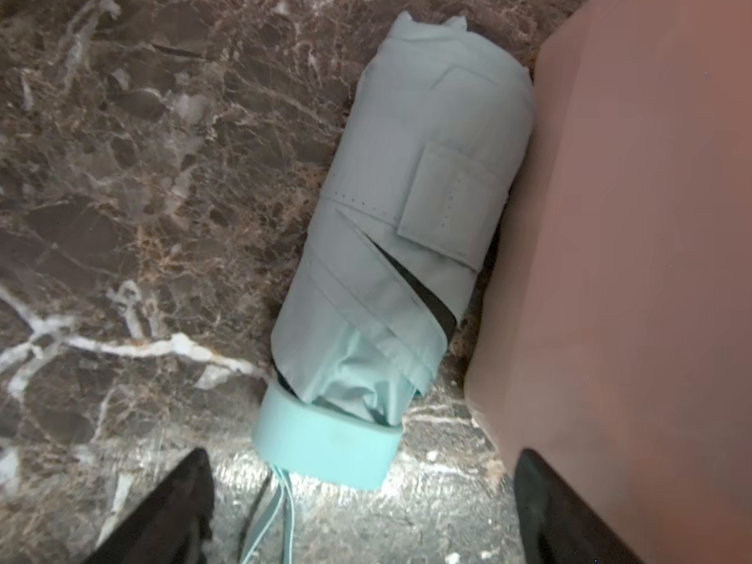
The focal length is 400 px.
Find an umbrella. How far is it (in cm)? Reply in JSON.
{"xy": [395, 235], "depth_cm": 13.0}
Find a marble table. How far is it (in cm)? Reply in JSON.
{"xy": [20, 169], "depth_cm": 13.7}
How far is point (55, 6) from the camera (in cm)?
13.7
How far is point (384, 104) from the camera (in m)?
0.133
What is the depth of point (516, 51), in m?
0.180
